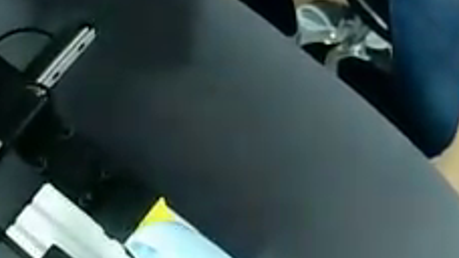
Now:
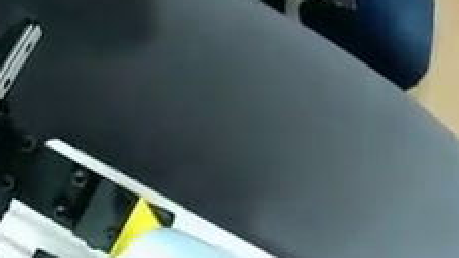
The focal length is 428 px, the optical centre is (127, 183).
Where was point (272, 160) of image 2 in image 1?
[288, 199]
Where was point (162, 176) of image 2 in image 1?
[177, 196]
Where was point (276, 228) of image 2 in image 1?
out of view
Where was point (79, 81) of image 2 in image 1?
[118, 93]
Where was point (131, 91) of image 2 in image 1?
[165, 111]
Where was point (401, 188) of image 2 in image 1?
[407, 247]
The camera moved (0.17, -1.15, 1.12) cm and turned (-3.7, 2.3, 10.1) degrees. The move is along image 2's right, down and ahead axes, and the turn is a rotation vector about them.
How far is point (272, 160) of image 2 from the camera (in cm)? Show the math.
Same point in image 1: (288, 199)
Lens distortion: too large to triangulate
Depth ≈ 30.8 cm
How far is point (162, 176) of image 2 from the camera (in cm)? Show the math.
Same point in image 1: (177, 196)
Lens distortion: small
With the camera's turn undone = (177, 196) rotated by (3.7, -2.3, -10.1) degrees = (159, 161)
Parallax in y = 161 − 176 = -15 px
Pixels from centre = 161 − 183 = -22 px
Depth = (focal length × move down − pixels from centre × move ahead) ÷ parallax = (428 × (-1.15) − (-22) × 1.12) ÷ (-15) = (-492.2 − (-24.64)) ÷ (-15) = -467.56 ÷ (-15) = 31.2 cm
